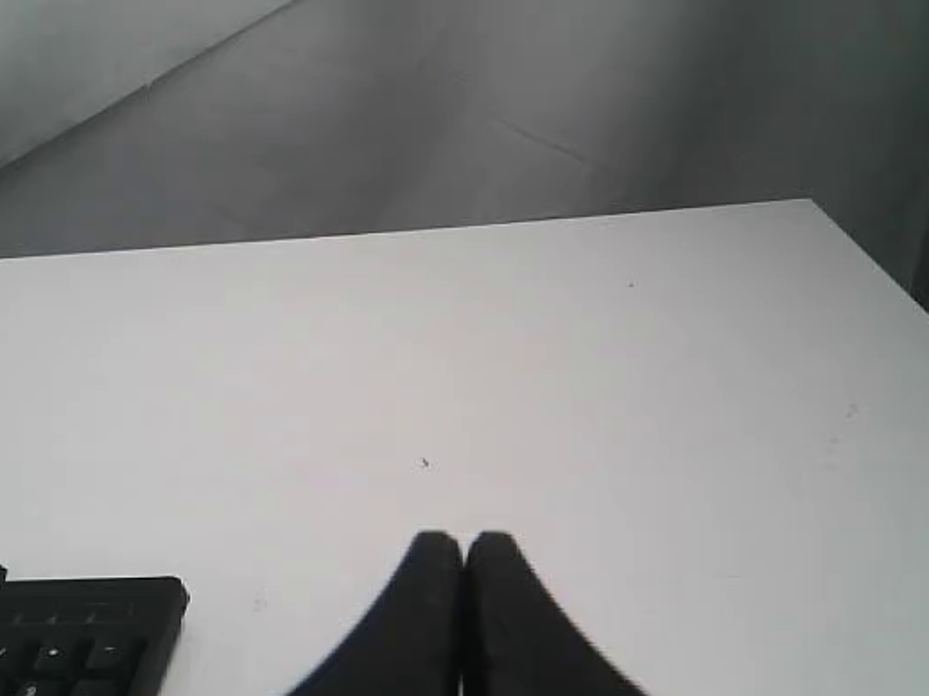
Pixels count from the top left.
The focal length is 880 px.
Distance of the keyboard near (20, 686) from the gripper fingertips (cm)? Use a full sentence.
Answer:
The keyboard near (20, 686) lies roughly 23 cm from the fingertips.
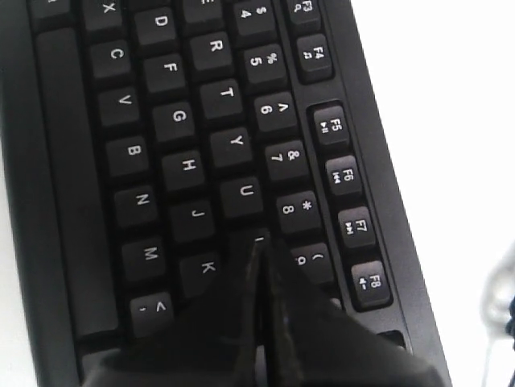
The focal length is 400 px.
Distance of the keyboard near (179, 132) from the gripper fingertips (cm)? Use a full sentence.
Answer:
The keyboard near (179, 132) lies roughly 7 cm from the fingertips.
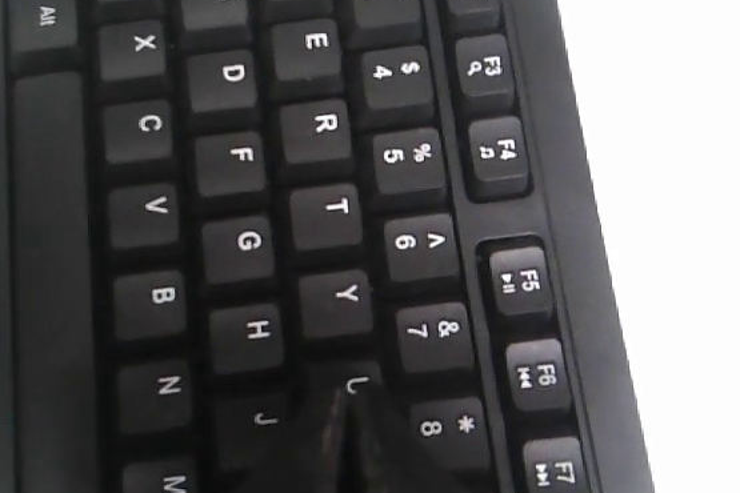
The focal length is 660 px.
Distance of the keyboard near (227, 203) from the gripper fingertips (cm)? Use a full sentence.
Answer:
The keyboard near (227, 203) lies roughly 6 cm from the fingertips.
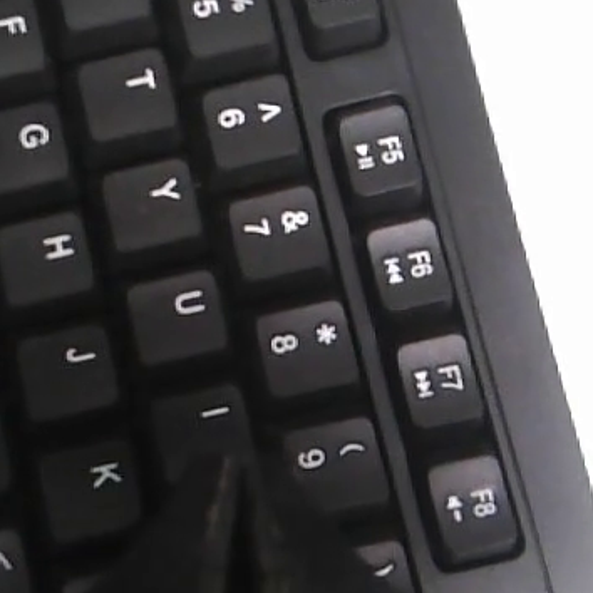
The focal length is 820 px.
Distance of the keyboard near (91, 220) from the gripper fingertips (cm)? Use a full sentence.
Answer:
The keyboard near (91, 220) lies roughly 6 cm from the fingertips.
